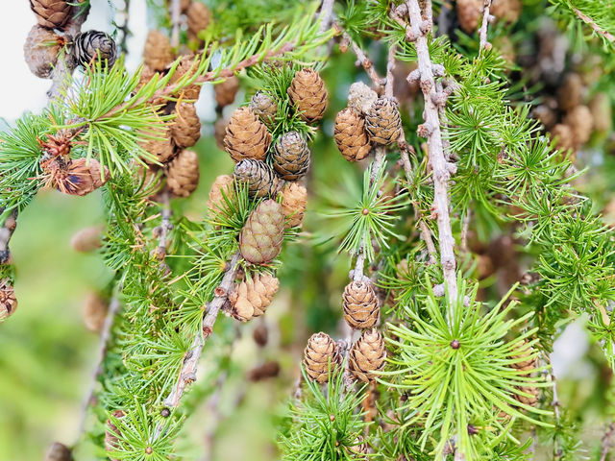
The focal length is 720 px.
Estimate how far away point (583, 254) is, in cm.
35.9
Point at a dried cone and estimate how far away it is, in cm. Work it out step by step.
Pixel: (262, 233)
Opposite edges: (253, 263), (274, 200)
Apparent span = √((274 - 253)² + (263 - 200)²) = 66 px
Physical span ≈ 3.1 cm
Distance = focal length × physical span / apparent span = 720 × 3.1 / 66 = 33.8 cm
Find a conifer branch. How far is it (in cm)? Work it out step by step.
Pixel: (203, 338)
Opposite edges: (170, 405), (237, 252)
Apparent span = √((237 - 170)² + (405 - 252)²) = 167 px
Physical span ≈ 7.8 cm
Distance = focal length × physical span / apparent span = 720 × 7.8 / 167 = 33.6 cm
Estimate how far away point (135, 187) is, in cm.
37.7
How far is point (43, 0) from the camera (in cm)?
36.6
